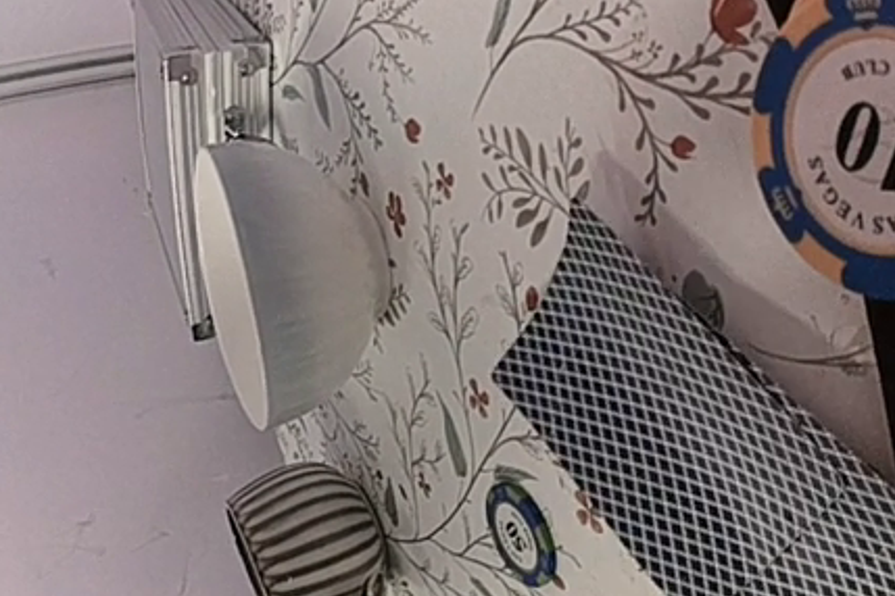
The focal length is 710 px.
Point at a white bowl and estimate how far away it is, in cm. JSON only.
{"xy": [295, 265], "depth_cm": 24.2}
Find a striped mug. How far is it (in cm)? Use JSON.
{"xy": [303, 522], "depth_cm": 35.6}
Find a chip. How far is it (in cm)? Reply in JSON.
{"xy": [891, 130], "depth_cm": 7.3}
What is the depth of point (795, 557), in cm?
11.9
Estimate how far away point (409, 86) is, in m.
0.242
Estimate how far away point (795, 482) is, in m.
0.120
